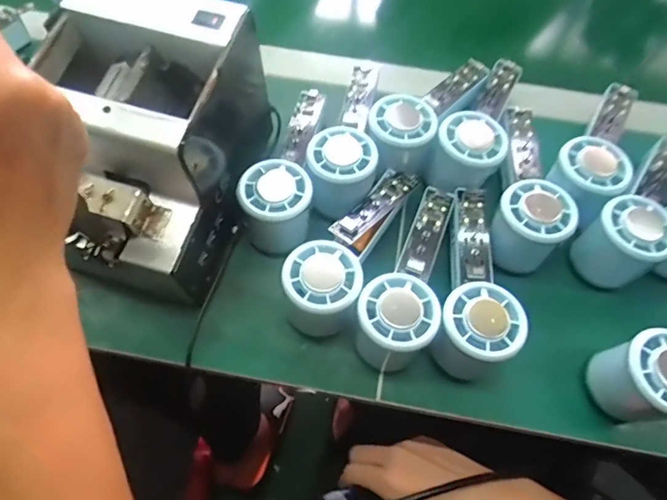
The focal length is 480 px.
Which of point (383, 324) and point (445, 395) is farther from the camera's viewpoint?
point (445, 395)

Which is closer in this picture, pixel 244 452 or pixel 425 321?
pixel 425 321

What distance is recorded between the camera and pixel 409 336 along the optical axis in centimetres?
32.6

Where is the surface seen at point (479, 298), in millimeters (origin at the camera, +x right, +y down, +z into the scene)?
(102, 34, 339)

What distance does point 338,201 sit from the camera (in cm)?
41.7

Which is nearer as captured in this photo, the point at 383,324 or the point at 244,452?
the point at 383,324

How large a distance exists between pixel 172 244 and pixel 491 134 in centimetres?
26.7

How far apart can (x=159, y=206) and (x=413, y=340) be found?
19.8cm

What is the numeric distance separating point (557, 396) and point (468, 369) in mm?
75

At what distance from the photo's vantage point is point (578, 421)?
1.195 feet

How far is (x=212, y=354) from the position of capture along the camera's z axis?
37.6 centimetres

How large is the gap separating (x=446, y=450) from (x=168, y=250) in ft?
0.98

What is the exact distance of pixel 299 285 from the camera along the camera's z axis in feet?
1.12

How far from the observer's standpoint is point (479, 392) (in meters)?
0.36

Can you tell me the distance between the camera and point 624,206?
0.38 m

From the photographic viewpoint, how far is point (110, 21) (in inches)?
12.83

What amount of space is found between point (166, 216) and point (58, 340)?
0.14 metres

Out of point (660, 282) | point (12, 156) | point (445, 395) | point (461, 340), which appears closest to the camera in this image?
point (12, 156)

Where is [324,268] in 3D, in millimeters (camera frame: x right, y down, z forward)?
(-6, 13, 346)

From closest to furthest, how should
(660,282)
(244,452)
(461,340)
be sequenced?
(461,340), (660,282), (244,452)

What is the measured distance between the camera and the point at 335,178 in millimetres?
374

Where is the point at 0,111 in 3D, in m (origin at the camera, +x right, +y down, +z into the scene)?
(-0.120, -0.050, 0.174)

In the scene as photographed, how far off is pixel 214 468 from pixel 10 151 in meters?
0.84
